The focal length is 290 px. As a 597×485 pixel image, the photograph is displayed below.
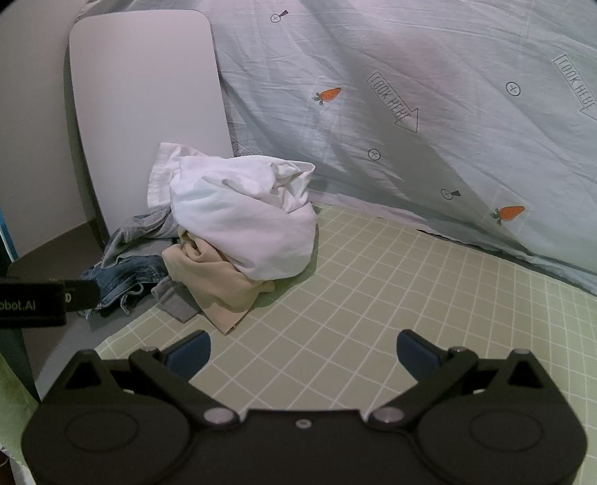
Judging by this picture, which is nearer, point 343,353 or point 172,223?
point 343,353

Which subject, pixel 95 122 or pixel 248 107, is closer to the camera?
pixel 95 122

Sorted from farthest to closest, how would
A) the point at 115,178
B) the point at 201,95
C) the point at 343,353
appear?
the point at 201,95
the point at 115,178
the point at 343,353

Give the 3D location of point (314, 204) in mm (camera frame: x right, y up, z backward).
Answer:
(41, 97, -733)

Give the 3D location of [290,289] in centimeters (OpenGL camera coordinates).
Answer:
(-1.2, -7.4, -45.1)

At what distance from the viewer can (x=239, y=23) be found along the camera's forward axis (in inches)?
23.11

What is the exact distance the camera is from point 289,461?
0.04 metres

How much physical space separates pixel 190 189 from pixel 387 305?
0.34 metres

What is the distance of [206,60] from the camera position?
0.61 m

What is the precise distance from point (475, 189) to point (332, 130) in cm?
34.3

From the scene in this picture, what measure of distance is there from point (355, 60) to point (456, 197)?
0.35 meters

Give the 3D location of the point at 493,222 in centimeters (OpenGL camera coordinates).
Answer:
(38.5, 4.5, -47.8)

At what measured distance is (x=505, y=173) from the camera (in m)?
0.42

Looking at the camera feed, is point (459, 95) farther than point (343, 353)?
Yes

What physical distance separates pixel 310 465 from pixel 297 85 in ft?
2.35

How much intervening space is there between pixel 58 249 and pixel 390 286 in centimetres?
68.1

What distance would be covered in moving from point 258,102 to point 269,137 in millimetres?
99

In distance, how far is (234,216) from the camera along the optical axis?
414 mm

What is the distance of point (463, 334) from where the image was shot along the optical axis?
0.34 metres

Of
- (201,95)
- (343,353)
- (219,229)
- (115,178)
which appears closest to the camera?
(343,353)

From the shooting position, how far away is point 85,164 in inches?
17.97

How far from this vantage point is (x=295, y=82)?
620 millimetres

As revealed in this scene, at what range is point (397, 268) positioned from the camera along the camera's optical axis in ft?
1.60
